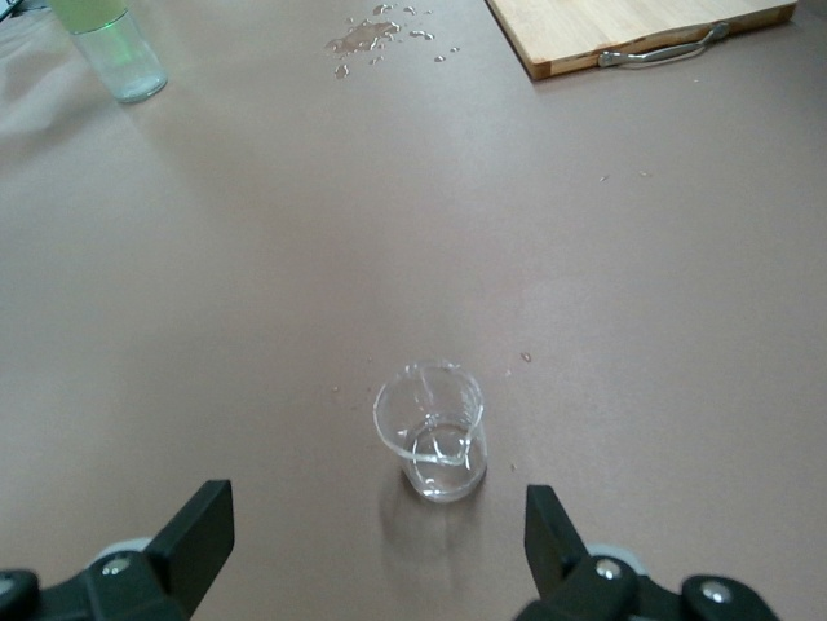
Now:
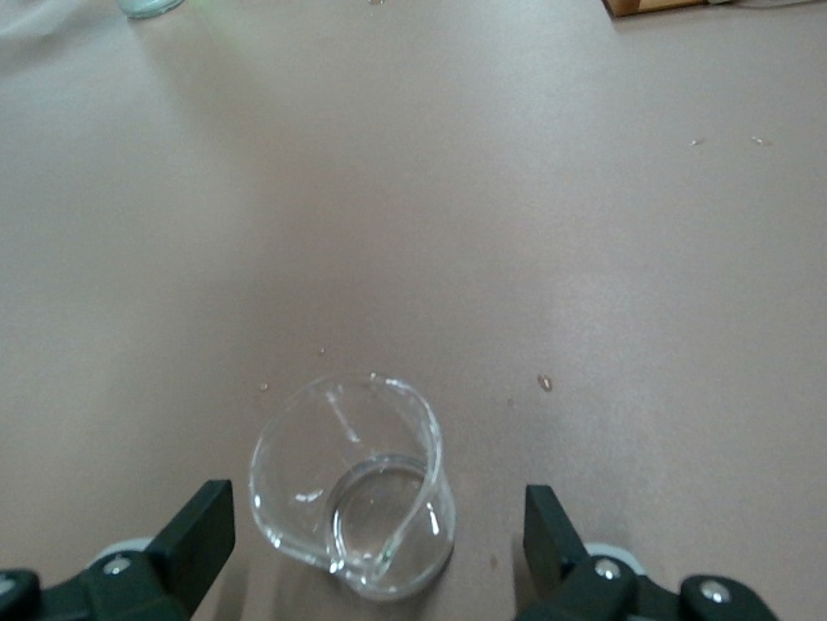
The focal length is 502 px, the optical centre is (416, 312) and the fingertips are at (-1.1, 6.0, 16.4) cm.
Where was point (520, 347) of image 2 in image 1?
[505, 336]
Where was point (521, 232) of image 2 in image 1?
[493, 257]
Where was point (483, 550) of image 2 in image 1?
[505, 462]
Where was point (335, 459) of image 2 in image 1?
[417, 412]
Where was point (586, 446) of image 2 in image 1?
[557, 392]
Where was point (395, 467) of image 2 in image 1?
[442, 423]
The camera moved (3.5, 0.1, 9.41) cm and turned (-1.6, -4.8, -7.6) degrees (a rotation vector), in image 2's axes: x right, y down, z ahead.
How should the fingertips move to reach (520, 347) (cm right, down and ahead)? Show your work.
Same point in image 1: (505, 336)
Lens distortion: small
With the camera's turn undone = (505, 336) rotated by (1.6, 4.8, 7.6) degrees = (546, 337)
Disparity in x = 546 − 520 = 26 px
Pixels from centre = 546 − 416 = 130 px
Depth = (focal length × move right − pixels from centre × move ahead) ÷ disparity = (502 × 3.5 − 130 × 9.41) ÷ 26 = (1757 − 1223.3) ÷ 26 = 533.7 ÷ 26 = 20.5 cm
Right of the camera = (x − centre x) × depth ÷ focal length = (520 − 416) × 20.5 ÷ 502 = 4.2 cm
Down from the camera = (y − centre y) × depth ÷ focal length = (347 − 312) × 20.5 ÷ 502 = 1.4 cm
Offset = (right, down, depth) − fingertips = (4.2, 1.4, 20.5) − (-1.1, 6.0, 16.4) = (5.3, -4.6, 4.1) cm
If I closed now, would that point be between the fingertips? no
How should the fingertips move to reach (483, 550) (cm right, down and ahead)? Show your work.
Same point in image 1: (505, 462)
Lens distortion: small
With the camera's turn undone = (505, 462) rotated by (1.6, 4.8, 7.6) degrees = (528, 463)
Disparity in y = 463 − 550 = -87 px
Pixels from centre = 463 − 312 = 151 px
Depth = (focal length × move down − pixels from centre × move ahead) ÷ disparity = (502 × 0.1 − 151 × 9.41) ÷ (-87) = (50.2 − 1420.91) ÷ (-87) = -1370.71 ÷ (-87) = 15.8 cm
Right of the camera = (x − centre x) × depth ÷ focal length = (483 − 416) × 15.8 ÷ 502 = 2.1 cm
Down from the camera = (y − centre y) × depth ÷ focal length = (550 − 312) × 15.8 ÷ 502 = 7.5 cm
Offset = (right, down, depth) − fingertips = (2.1, 7.5, 15.8) − (-1.1, 6.0, 16.4) = (3.2, 1.5, -0.6) cm
If I closed now, would that point be between the fingertips? maybe
